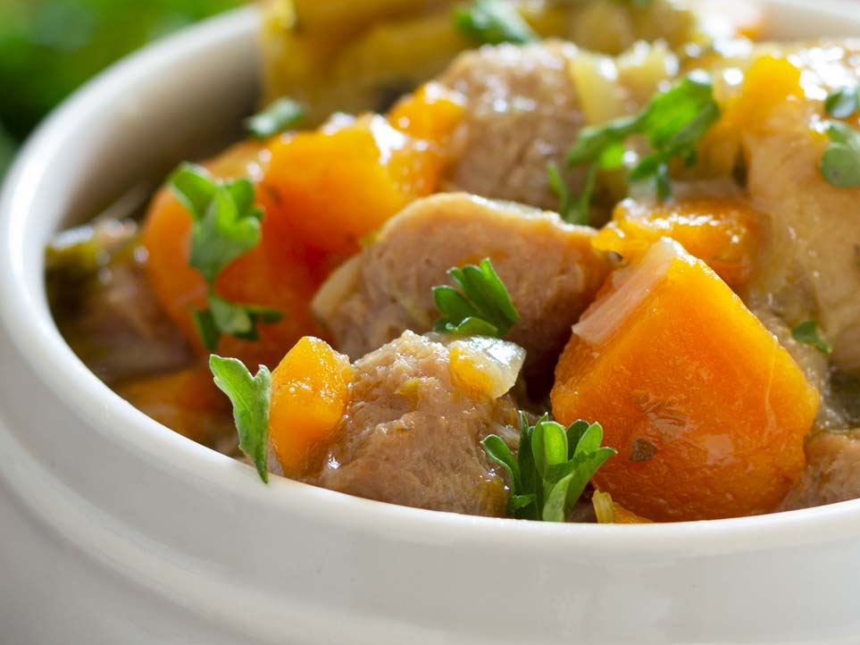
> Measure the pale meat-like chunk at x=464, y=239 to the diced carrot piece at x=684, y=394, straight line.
3.0 centimeters
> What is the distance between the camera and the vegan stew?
21.2 centimeters
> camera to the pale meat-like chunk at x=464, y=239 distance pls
21.4 centimeters
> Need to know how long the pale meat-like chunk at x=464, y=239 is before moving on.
2.9 centimeters
